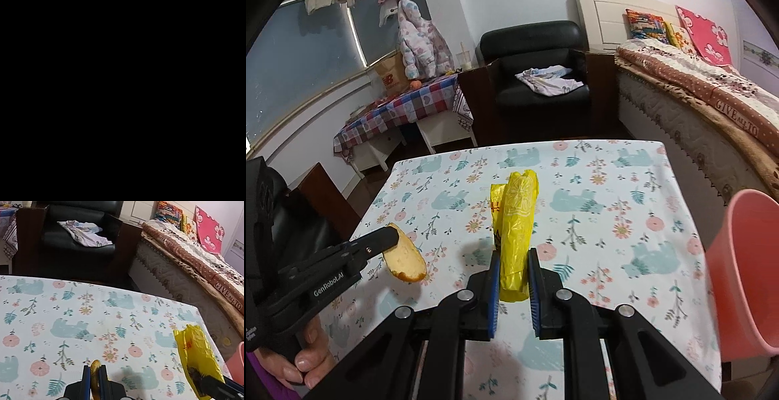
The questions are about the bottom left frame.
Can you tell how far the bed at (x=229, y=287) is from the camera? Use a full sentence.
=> The distance from the camera to the bed at (x=229, y=287) comes out to 69.0 centimeters.
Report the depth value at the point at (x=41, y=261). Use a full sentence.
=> The camera is separated from the point at (x=41, y=261) by 104.8 centimeters.
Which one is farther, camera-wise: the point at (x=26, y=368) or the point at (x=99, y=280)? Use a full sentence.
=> As for the point at (x=26, y=368) and the point at (x=99, y=280), the farther away is the point at (x=99, y=280).
